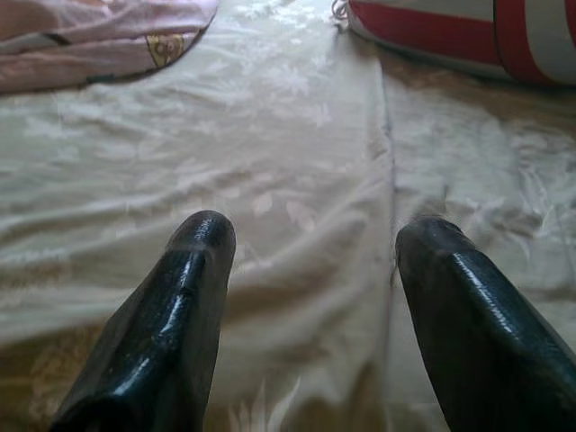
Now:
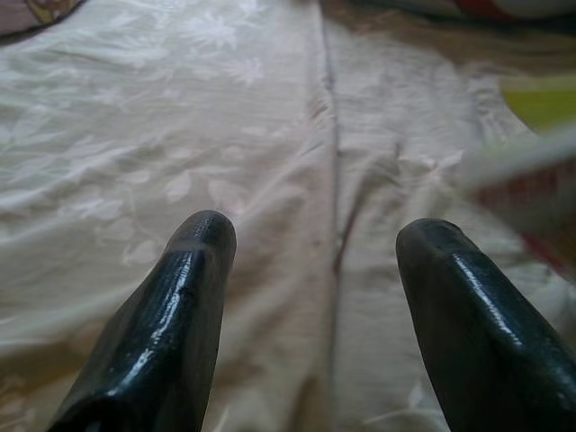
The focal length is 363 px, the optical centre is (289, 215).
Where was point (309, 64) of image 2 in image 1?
[369, 113]
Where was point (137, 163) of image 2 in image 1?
[230, 182]
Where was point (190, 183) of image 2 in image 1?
[271, 202]
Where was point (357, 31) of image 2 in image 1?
[412, 87]
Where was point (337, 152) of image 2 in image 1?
[394, 188]
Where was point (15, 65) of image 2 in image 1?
[139, 98]
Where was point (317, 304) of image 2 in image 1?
[375, 307]
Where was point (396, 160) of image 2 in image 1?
[444, 200]
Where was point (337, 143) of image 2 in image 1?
[394, 181]
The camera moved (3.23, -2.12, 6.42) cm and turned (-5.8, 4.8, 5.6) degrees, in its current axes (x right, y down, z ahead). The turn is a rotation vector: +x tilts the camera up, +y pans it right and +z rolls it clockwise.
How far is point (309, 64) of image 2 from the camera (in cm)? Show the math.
Match in image 1: (369, 113)
Lens distortion: small
With the camera's turn undone = (369, 113) rotated by (5.8, -4.8, -5.6) degrees = (328, 68)
Parallax in x = 328 - 309 = 19 px
Pixels from centre = 328 - 289 = 39 px
Depth = (focal length * move right - pixels from centre * move ahead) / parallax = (363 * 3.23 - 39 * 6.42) / 19 = (1172.49 - 250.38) / 19 = 922.11 / 19 = 48.5 cm
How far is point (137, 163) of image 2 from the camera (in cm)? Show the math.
Match in image 1: (230, 182)
Lens distortion: small
With the camera's turn undone = (230, 182) rotated by (5.8, -4.8, -5.6) degrees = (192, 151)
Parallax in x = 192 - 137 = 55 px
Pixels from centre = 192 - 289 = -97 px
Depth = (focal length * move right - pixels from centre * move ahead) / parallax = (363 * 3.23 - (-97) * 6.42) / 55 = (1172.49 - (-622.74)) / 55 = 1795.23 / 55 = 32.6 cm
